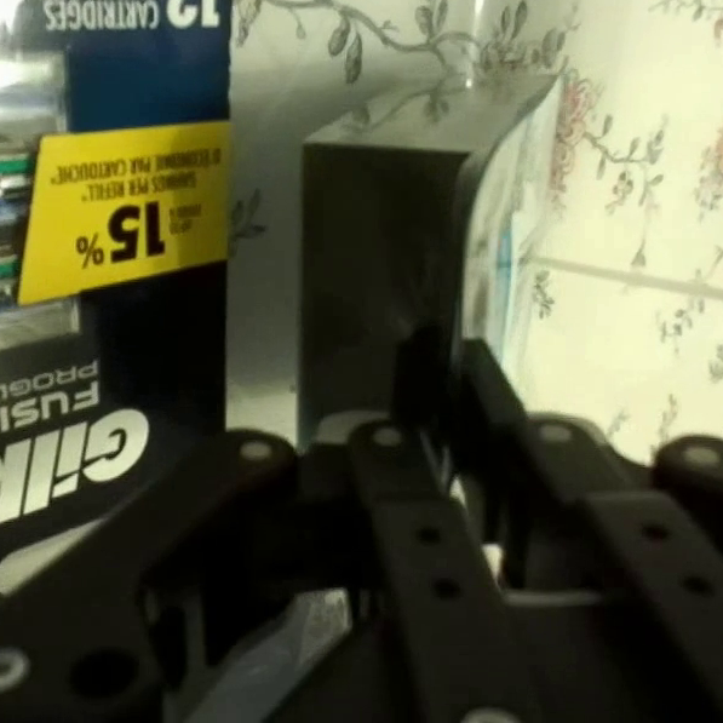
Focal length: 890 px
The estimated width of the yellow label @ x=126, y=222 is 3cm.
